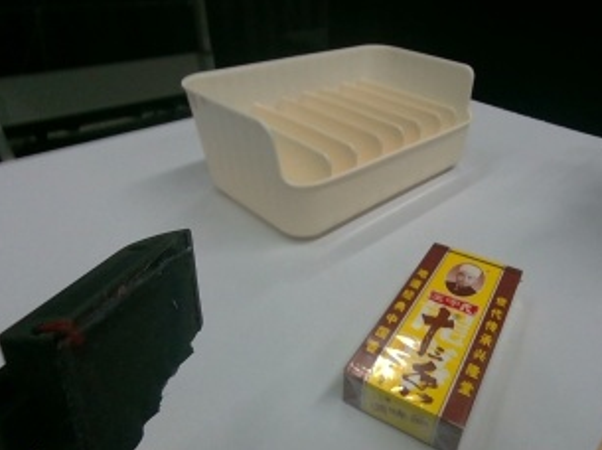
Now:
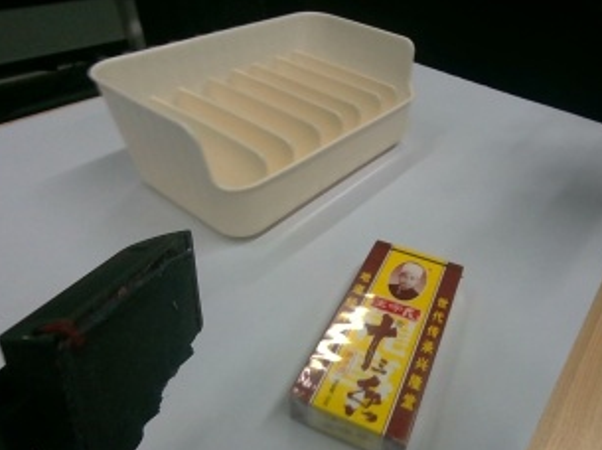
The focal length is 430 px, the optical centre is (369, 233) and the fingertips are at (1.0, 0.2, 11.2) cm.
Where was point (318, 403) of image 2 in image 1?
[373, 382]
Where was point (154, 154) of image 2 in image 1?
[230, 156]
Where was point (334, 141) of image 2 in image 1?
[395, 151]
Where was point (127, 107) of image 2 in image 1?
[210, 114]
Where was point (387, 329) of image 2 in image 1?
[444, 320]
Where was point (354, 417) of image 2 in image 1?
[409, 398]
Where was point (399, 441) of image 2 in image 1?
[456, 424]
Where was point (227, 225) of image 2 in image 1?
[290, 225]
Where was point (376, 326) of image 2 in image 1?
[432, 317]
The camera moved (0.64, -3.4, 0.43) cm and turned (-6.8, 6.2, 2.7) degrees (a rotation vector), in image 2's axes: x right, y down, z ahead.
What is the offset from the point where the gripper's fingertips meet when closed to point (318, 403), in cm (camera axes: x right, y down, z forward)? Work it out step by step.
Same point in image 1: (373, 382)
Lens distortion: small
With the camera's turn undone = (373, 382) rotated by (6.8, -6.2, -2.7) degrees = (333, 328)
Disparity in y = 328 − 403 = -75 px
Pixels from centre = 328 − 233 = 95 px
Depth = (focal length × move down − pixels from centre × move ahead) ÷ disparity = (430 × (-3.4) − 95 × 0.43) ÷ (-75) = (-1462 − 40.85) ÷ (-75) = -1502.85 ÷ (-75) = 20.0 cm
Right of the camera = (x − centre x) × depth ÷ focal length = (318 − 369) × 20.0 ÷ 430 = -2.4 cm
Down from the camera = (y − centre y) × depth ÷ focal length = (403 − 233) × 20.0 ÷ 430 = 7.9 cm
Offset = (right, down, depth) − fingertips = (-2.4, 7.9, 20.0) − (1.0, 0.2, 11.2) = (-3.4, 7.7, 8.8) cm
Would the fingertips close on that exact spot? no
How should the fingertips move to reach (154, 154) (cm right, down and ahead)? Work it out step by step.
Same point in image 1: (230, 156)
Lens distortion: small
With the camera's turn undone = (230, 156) rotated by (6.8, -6.2, -2.7) degrees = (166, 106)
Disparity in y = 106 − 154 = -48 px
Pixels from centre = 106 − 233 = -127 px
Depth = (focal length × move down − pixels from centre × move ahead) ÷ disparity = (430 × (-3.4) − (-127) × 0.43) ÷ (-48) = (-1462 − (-54.61)) ÷ (-48) = -1407.39 ÷ (-48) = 29.3 cm
Right of the camera = (x − centre x) × depth ÷ focal length = (154 − 369) × 29.3 ÷ 430 = -14.7 cm
Down from the camera = (y − centre y) × depth ÷ focal length = (154 − 233) × 29.3 ÷ 430 = -5.4 cm
Offset = (right, down, depth) − fingertips = (-14.7, -5.4, 29.3) − (1.0, 0.2, 11.2) = (-15.7, -5.6, 18.1) cm
Would the fingertips close on that exact spot? no
